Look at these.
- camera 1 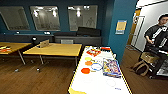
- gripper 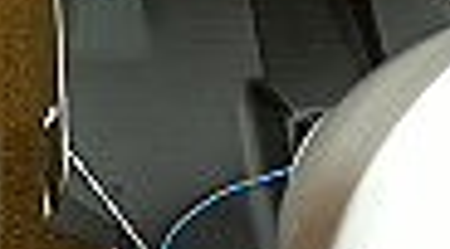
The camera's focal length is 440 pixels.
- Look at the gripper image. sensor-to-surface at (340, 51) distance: 0.586 m
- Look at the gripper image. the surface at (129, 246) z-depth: 0.428 m
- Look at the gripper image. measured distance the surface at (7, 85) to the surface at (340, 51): 0.496 m
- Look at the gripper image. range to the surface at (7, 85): 0.671 m
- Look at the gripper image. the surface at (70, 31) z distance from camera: 0.440 m
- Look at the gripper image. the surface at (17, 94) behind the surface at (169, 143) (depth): 0.224 m
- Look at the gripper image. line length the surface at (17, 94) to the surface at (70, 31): 0.292 m
